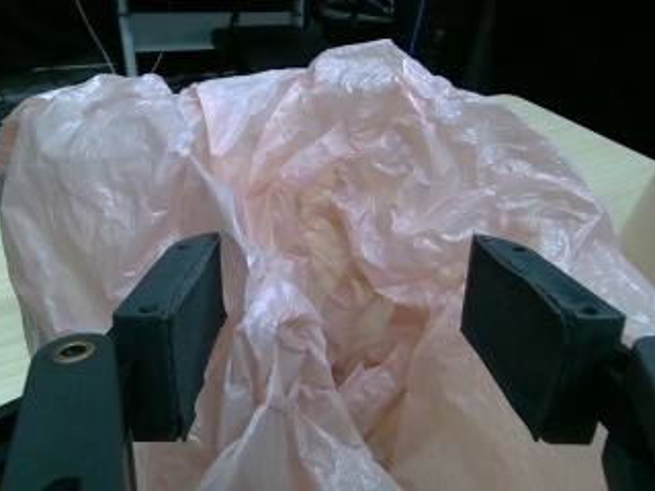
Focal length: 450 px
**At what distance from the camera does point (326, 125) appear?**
18.2 cm from the camera.

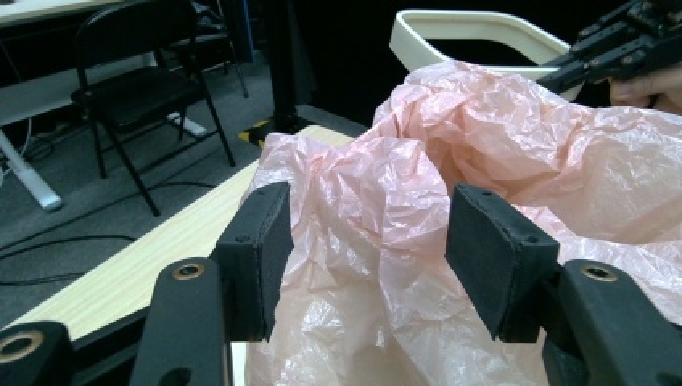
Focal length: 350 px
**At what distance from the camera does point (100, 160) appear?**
153.4 cm from the camera.

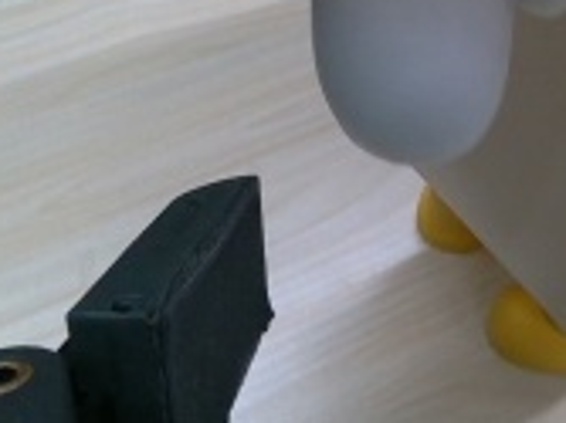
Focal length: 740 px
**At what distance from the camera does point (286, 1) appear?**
43.4 cm from the camera.

